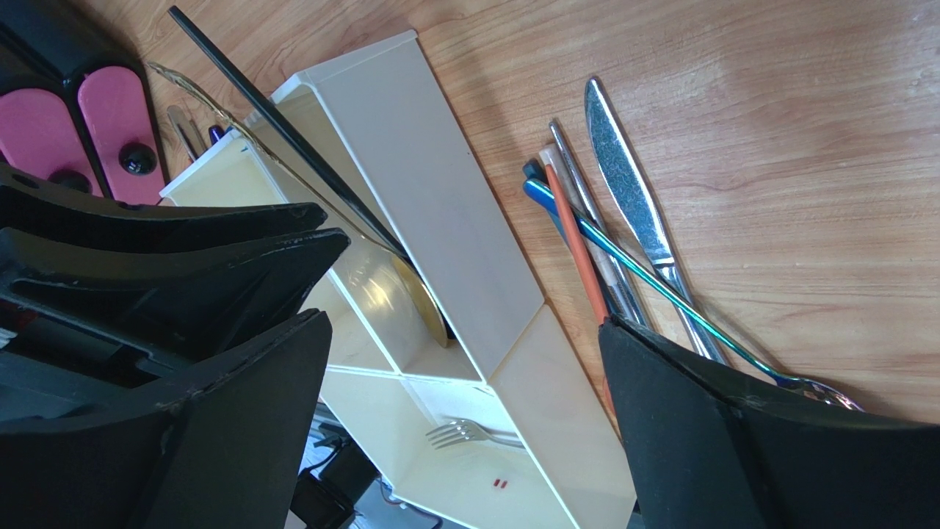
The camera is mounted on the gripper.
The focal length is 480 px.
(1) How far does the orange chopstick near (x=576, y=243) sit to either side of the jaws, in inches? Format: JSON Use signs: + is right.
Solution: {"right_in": 2.2}
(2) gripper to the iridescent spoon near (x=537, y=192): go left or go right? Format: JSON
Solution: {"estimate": "right"}
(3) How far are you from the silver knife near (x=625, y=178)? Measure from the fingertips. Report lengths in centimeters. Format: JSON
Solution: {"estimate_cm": 11.1}
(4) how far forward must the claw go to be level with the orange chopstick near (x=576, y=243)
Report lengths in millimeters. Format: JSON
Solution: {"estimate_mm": 74}
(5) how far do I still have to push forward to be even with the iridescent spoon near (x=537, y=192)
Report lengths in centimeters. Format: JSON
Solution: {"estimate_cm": 9.2}
